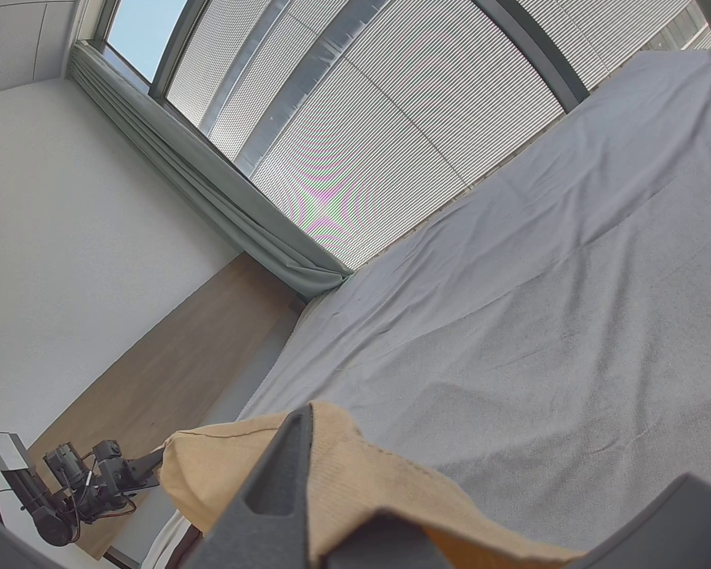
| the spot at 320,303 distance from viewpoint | 1.34 m. |
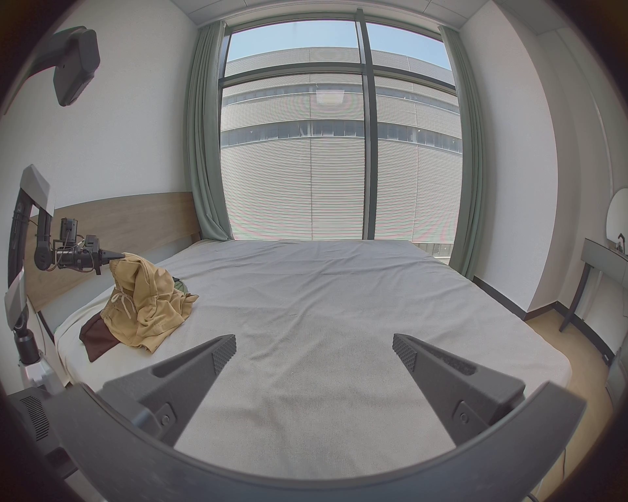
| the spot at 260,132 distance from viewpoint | 1.29 m. |
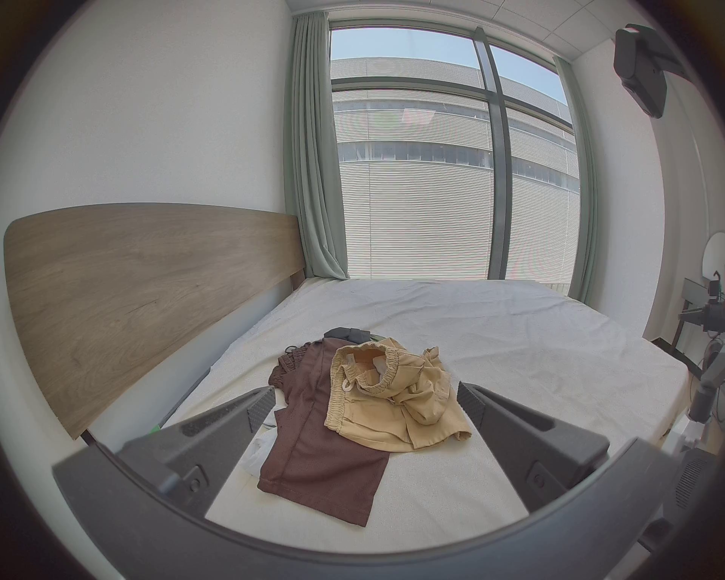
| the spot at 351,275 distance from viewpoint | 1.53 m. |
